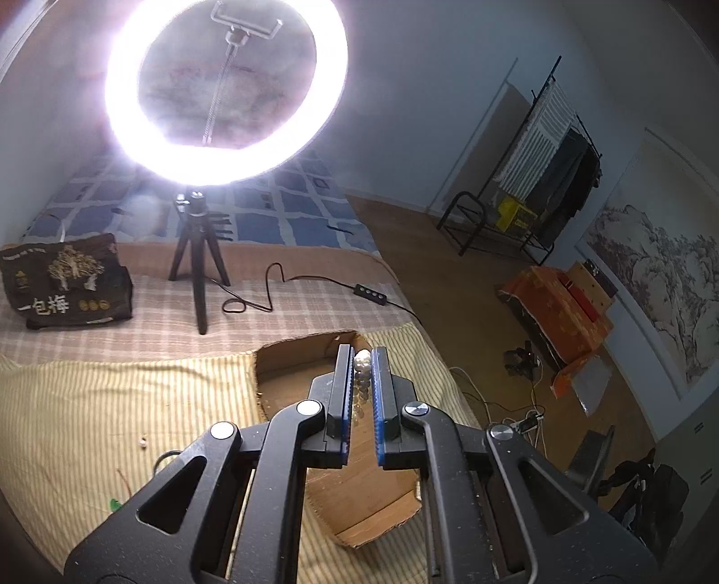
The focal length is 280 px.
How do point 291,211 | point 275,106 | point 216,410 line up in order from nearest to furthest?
point 275,106
point 216,410
point 291,211

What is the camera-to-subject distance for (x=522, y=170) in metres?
1.65

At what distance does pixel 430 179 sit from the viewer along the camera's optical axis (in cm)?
201.3

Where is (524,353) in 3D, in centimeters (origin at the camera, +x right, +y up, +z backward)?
(78.4, -33.5, -112.4)

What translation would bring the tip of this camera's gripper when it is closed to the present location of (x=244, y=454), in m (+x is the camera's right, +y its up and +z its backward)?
(-0.029, -0.008, 0.075)

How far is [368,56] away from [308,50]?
145.4cm

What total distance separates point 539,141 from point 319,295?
6.445 ft

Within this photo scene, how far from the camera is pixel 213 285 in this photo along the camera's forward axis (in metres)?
0.44

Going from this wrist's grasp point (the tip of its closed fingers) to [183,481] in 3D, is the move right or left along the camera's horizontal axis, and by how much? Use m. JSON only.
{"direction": "left", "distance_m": 0.040}

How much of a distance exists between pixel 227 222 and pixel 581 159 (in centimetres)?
236.8

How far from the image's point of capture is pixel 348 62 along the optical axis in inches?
8.83

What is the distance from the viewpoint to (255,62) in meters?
0.19

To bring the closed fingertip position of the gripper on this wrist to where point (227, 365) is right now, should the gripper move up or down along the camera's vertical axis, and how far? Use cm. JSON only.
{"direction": "down", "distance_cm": 7.9}

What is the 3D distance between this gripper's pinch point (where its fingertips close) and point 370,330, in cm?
38.4

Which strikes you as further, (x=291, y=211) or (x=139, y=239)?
(x=291, y=211)

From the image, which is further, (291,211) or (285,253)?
(291,211)

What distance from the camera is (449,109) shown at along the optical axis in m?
1.59

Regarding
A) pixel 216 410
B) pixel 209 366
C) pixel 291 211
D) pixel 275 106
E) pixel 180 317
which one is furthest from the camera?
pixel 291 211

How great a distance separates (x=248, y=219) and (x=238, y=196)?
0.12 metres

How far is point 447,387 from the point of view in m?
0.47

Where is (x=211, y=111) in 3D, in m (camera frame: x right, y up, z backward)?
(-0.152, 0.177, -0.214)

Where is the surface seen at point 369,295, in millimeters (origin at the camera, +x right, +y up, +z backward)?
(19, -26, -573)

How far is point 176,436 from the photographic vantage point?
0.787 feet

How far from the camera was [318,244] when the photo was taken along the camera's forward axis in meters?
0.68

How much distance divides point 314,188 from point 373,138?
934 mm

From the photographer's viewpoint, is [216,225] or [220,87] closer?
[220,87]

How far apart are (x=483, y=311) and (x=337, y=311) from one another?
3.847ft
